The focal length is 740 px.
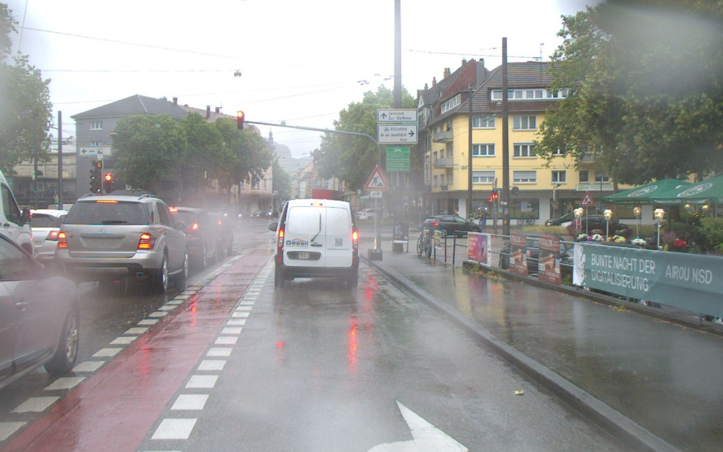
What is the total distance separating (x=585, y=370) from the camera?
687 cm

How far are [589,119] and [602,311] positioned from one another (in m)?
27.2

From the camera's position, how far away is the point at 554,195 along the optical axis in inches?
3022

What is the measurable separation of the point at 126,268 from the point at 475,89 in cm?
2173

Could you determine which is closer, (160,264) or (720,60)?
(160,264)

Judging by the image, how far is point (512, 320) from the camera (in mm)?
10302

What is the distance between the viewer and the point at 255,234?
14.6m

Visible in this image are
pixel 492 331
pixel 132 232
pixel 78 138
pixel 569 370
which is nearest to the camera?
pixel 569 370

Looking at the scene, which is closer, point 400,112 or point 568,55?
point 400,112

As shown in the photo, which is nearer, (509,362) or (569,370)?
(569,370)

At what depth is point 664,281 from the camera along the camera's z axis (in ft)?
34.3

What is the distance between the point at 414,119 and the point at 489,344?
24.1m

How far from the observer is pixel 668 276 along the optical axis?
33.4 feet

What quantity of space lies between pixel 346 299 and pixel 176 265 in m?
3.35

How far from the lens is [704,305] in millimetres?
9276

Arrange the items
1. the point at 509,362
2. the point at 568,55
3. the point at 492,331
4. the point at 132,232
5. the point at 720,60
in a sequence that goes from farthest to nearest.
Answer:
the point at 568,55
the point at 720,60
the point at 132,232
the point at 492,331
the point at 509,362

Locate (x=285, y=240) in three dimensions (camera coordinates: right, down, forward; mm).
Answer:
(-1501, 264, 14771)

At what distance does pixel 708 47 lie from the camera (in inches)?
1237

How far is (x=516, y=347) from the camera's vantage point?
27.0ft

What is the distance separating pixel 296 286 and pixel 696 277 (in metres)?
7.69

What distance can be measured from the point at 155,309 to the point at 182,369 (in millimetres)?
6345

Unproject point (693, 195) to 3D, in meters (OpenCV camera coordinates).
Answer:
(11.50, -0.99, 25.51)

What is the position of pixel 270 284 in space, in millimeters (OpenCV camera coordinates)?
(-1787, 1097, 14708)
